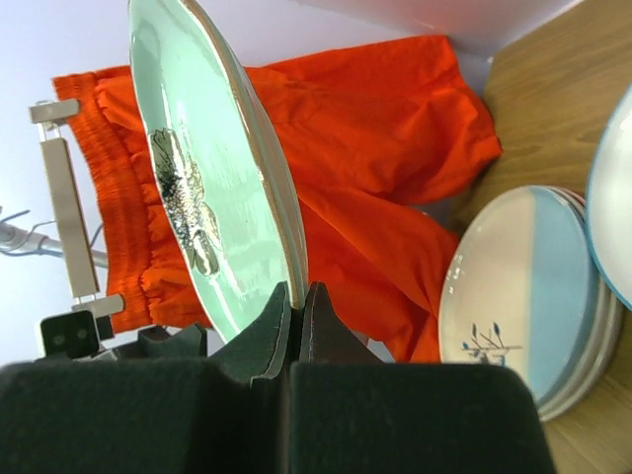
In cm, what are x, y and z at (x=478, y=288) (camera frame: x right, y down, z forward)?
(16.1, 5.0, 38.8)

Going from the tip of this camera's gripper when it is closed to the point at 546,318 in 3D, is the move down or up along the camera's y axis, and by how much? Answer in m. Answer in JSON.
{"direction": "down", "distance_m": 0.039}

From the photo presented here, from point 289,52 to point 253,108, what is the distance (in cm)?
52.7

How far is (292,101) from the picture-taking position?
492 millimetres

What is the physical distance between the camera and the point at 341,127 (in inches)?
19.93

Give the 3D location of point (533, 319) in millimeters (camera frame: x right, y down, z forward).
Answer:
(167, 62, 299)

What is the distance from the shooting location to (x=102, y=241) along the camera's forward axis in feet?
1.57

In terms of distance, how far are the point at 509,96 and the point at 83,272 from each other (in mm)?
558

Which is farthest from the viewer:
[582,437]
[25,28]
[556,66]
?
[25,28]

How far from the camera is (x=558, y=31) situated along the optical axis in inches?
16.20

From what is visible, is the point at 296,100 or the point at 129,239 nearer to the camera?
the point at 129,239

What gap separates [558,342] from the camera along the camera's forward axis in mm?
268

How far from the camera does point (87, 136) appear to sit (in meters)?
0.42

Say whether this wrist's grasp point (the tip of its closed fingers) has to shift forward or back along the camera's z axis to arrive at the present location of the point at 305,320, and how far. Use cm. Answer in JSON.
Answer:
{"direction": "back", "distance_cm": 4.5}

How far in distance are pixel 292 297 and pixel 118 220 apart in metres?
0.40

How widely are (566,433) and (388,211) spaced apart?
29.5 cm

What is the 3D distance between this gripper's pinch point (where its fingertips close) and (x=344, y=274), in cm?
32.5

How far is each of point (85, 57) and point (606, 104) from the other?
62.3 cm

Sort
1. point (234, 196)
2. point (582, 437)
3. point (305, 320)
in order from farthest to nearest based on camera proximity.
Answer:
1. point (582, 437)
2. point (234, 196)
3. point (305, 320)

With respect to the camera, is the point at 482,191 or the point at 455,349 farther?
the point at 482,191

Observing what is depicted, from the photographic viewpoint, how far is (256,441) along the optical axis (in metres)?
0.06

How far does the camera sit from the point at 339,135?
0.50 meters

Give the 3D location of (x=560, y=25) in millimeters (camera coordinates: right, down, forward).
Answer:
(259, -229, 410)

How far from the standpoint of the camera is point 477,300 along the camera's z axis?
1.264 ft

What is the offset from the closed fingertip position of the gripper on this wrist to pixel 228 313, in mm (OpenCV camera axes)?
(-49, 26, 89)

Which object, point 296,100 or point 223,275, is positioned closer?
point 223,275

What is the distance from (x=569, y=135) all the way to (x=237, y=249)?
1.072 ft
